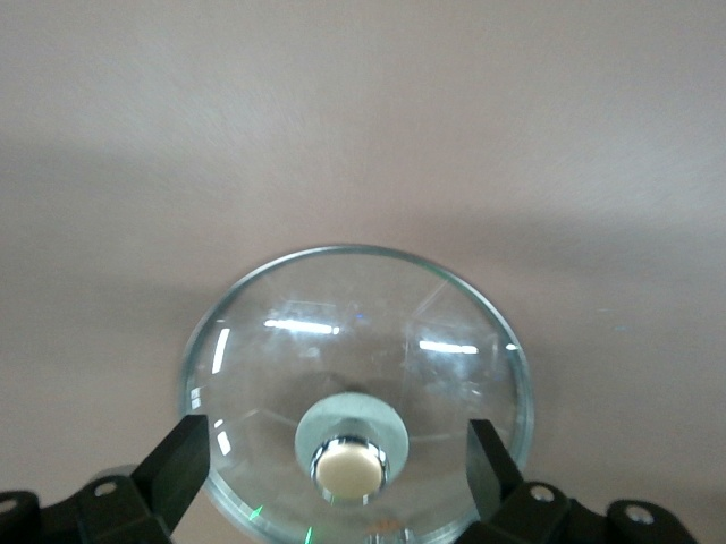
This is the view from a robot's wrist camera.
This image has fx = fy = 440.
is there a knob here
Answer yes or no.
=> Yes.
